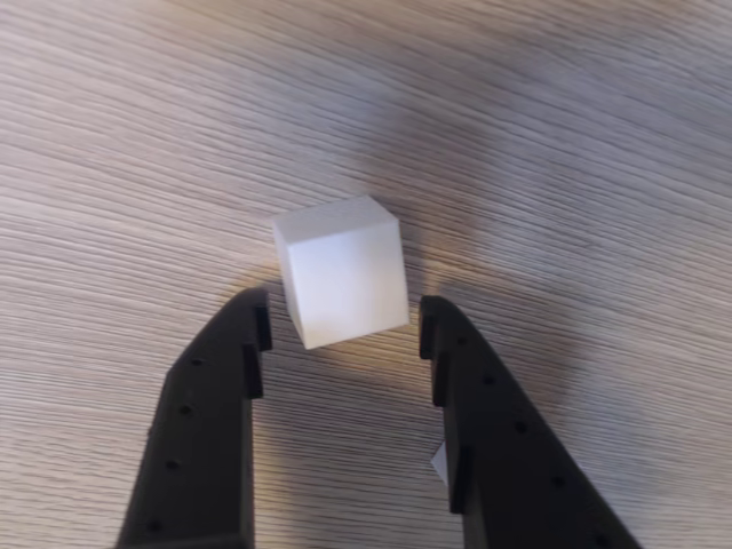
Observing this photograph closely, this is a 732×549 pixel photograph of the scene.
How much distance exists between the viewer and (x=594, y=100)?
128mm

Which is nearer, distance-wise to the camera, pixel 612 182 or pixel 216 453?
pixel 216 453

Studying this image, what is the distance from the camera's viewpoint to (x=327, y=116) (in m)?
0.123

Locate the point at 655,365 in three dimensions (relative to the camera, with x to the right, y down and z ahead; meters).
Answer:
(0.104, 0.037, 0.154)

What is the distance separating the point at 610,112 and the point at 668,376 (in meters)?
0.097

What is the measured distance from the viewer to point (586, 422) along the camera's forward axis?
15.6cm

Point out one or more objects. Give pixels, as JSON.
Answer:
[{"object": "off-white block", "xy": [344, 276]}]

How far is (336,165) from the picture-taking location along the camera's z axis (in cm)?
12.6

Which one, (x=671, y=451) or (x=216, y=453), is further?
(x=671, y=451)

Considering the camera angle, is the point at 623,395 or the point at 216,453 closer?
the point at 216,453

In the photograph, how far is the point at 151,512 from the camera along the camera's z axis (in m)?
0.063

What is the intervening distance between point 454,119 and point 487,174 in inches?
0.66

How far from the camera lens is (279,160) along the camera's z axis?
12.3 cm

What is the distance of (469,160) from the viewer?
0.130 m

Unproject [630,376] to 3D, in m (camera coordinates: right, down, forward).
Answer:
(0.093, 0.040, 0.154)

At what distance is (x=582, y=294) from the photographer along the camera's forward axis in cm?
14.3

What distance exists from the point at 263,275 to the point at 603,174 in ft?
0.319

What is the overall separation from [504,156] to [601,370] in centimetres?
7.8
